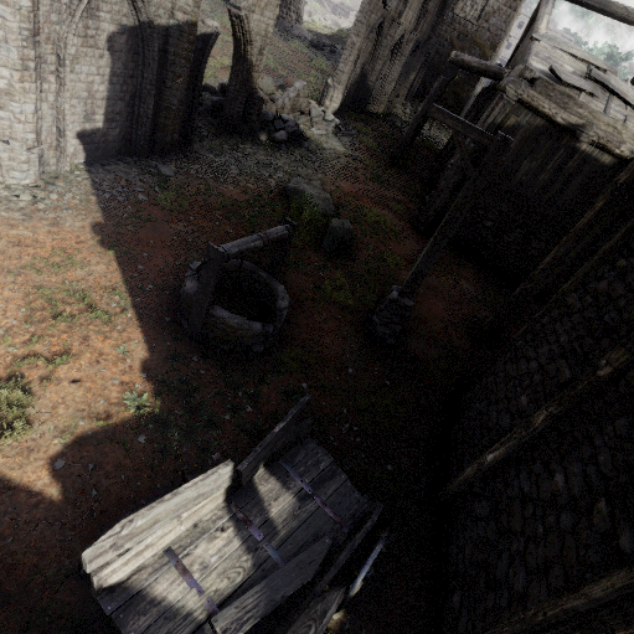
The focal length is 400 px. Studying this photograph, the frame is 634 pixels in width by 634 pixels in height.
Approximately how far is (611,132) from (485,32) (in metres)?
22.9

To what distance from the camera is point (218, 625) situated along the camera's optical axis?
374 cm

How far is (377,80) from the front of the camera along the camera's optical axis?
24526 millimetres

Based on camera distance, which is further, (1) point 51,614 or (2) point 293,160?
(2) point 293,160

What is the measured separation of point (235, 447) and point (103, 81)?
8.68 metres

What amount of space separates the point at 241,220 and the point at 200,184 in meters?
1.70

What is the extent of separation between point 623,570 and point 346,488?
3.22 meters

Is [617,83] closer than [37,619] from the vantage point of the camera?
No

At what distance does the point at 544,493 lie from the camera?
4603 millimetres

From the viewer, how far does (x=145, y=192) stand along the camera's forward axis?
10.0 metres

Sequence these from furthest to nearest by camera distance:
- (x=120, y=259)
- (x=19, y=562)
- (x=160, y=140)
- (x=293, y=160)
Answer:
(x=293, y=160)
(x=160, y=140)
(x=120, y=259)
(x=19, y=562)

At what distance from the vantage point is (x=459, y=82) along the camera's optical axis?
3022cm

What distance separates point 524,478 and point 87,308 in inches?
288

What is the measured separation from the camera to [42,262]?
7400mm

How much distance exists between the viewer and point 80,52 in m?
8.61

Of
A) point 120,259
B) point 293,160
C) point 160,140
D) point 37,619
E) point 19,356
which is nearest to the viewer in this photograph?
point 37,619

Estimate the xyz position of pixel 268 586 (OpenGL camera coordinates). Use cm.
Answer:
(-49, -280, -413)

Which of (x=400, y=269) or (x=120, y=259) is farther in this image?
(x=400, y=269)

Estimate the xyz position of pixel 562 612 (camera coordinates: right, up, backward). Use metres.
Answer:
(2.25, -2.70, -3.42)

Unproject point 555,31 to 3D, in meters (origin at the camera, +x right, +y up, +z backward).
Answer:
(34.31, 40.93, -55.24)

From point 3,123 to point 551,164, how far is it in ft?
46.1

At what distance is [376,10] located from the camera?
1829 cm

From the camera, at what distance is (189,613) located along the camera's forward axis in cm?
384
